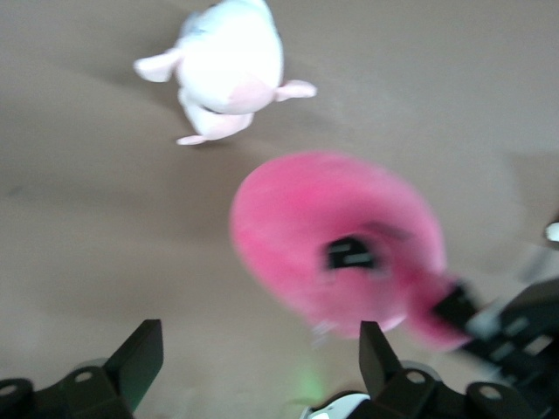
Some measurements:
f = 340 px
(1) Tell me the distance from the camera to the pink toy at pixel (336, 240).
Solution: 0.355 m
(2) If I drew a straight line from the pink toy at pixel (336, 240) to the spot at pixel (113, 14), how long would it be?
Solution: 0.369 m
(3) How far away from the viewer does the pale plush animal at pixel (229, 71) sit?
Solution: 0.295 m
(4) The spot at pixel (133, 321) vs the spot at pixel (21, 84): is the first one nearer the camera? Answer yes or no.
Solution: no
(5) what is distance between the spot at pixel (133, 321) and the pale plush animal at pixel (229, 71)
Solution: 0.421 m
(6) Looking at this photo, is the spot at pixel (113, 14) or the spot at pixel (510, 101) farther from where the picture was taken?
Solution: the spot at pixel (510, 101)
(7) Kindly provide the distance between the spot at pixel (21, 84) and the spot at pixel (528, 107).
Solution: 0.757 m
